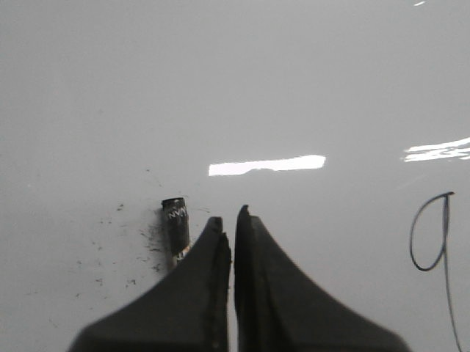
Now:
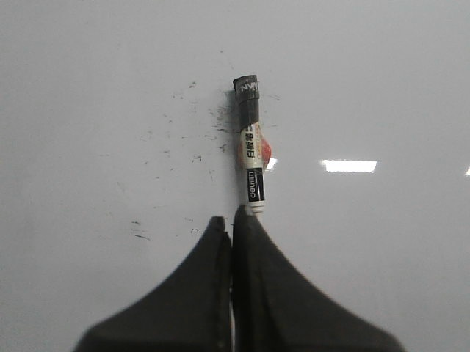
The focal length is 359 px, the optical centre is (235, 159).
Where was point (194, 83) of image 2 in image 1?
[122, 206]
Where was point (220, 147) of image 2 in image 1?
[154, 268]
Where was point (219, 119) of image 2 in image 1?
[150, 239]
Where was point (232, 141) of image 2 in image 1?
[165, 260]
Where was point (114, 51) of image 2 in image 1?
[32, 182]
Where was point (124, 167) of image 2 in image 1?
[54, 303]
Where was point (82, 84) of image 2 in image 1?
[1, 221]
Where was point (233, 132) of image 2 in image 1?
[166, 250]
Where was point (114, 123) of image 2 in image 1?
[40, 258]
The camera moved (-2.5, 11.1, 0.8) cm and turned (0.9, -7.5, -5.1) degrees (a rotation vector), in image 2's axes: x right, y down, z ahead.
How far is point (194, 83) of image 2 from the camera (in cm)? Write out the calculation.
Same point in image 1: (122, 206)
Lens distortion: small
With the camera's turn undone = (122, 206) rotated by (-0.9, 7.5, 5.1) degrees = (168, 202)
Disparity in y = 202 - 83 = 119 px
Pixels from centre = 202 - 159 = 43 px
Depth = (focal length · move down - pixels from centre · move ahead) / disparity = (359 · 11.1 - 43 · 0.8) / 119 = (3984.9 - 34.4) / 119 = 3950.5 / 119 = 33.2 cm
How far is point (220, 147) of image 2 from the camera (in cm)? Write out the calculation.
Same point in image 1: (154, 268)
Lens distortion: small
With the camera's turn undone = (154, 268) rotated by (-0.9, 7.5, 5.1) degrees = (193, 266)
Disparity in y = 266 - 147 = 119 px
Pixels from centre = 266 - 159 = 107 px
Depth = (focal length · move down - pixels from centre · move ahead) / disparity = (359 · 11.1 - 107 · 0.8) / 119 = (3984.9 - 85.6) / 119 = 3899.3 / 119 = 32.8 cm
